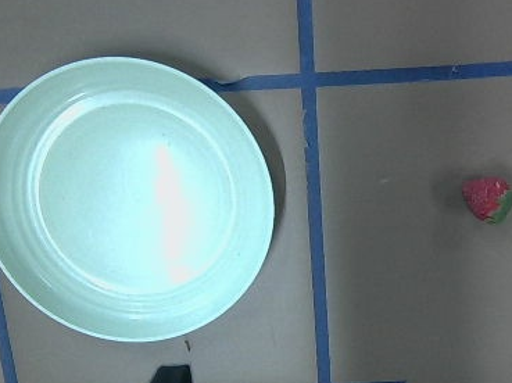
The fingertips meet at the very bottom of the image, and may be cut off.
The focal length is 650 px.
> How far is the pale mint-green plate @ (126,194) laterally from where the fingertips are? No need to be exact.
It's 168 millimetres left.
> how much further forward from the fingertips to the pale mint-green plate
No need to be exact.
298 millimetres.
